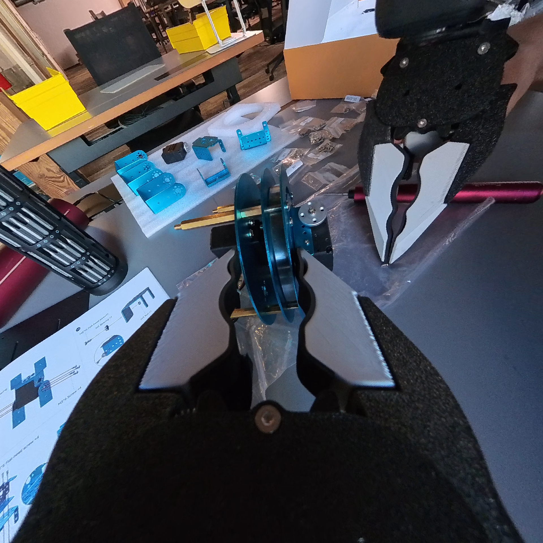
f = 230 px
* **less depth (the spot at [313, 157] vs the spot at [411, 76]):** The spot at [411, 76]
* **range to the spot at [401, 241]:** 19.6 cm
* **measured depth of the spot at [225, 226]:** 16.2 cm
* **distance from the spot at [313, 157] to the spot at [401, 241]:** 22.5 cm
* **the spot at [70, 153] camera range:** 95.2 cm
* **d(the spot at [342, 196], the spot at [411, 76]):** 13.5 cm
